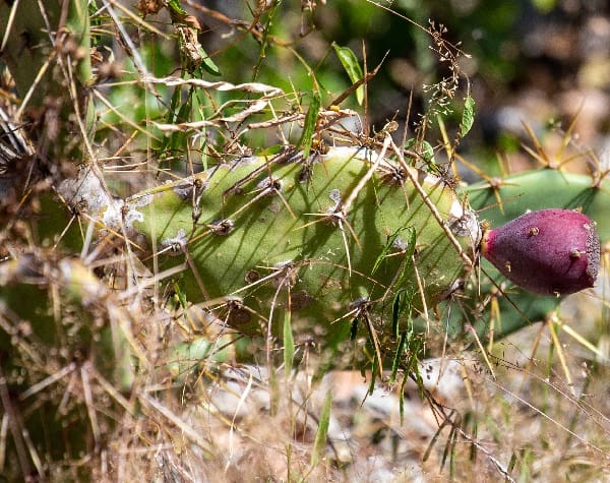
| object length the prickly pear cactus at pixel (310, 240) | 15.7 cm. |
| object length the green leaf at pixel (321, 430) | 3.4 cm. |
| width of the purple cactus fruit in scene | 3.9 cm. |
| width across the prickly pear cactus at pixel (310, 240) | 8.0 cm. |
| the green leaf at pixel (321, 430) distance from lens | 58.4 cm. |
